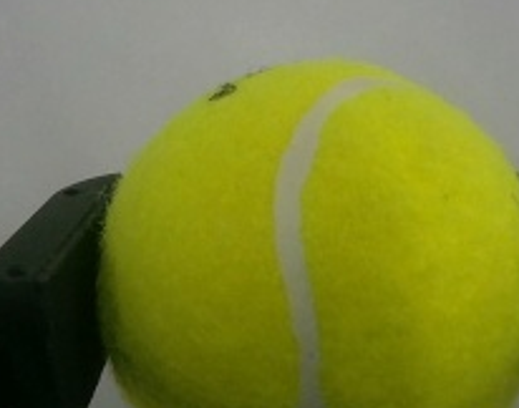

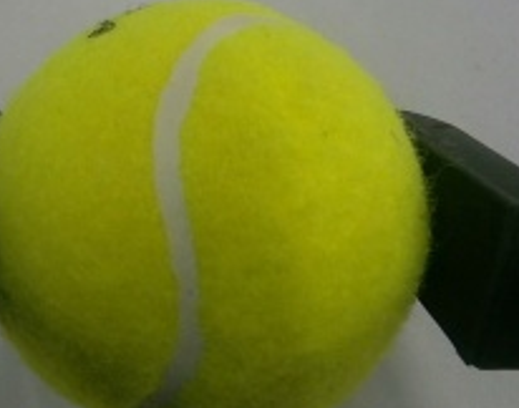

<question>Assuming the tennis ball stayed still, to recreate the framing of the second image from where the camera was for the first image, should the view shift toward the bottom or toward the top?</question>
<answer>Toward the bottom.</answer>
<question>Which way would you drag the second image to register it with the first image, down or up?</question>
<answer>Down.</answer>
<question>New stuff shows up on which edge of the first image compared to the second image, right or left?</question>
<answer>Left.</answer>
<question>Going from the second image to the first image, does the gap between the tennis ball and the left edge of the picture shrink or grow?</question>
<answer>Grow.</answer>
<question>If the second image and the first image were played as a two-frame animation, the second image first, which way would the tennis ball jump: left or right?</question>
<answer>Right.</answer>
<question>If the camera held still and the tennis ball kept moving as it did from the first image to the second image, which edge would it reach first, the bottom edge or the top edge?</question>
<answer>The top edge.</answer>
